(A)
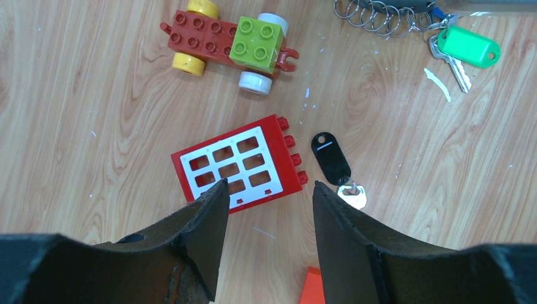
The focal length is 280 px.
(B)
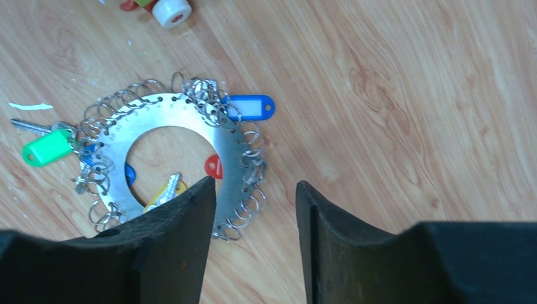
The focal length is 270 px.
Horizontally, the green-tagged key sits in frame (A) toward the right.
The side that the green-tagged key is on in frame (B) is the left.
